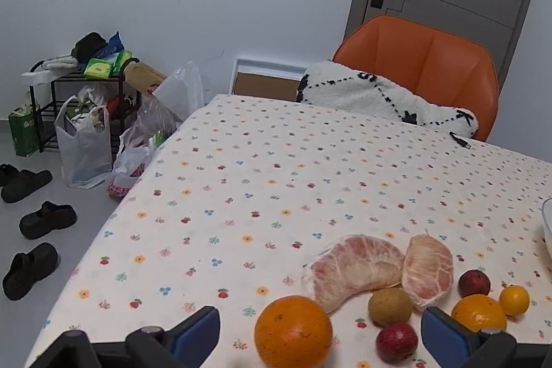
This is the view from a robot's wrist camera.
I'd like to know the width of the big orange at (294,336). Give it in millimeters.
41 millimeters

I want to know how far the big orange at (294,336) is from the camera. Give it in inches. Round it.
7 inches

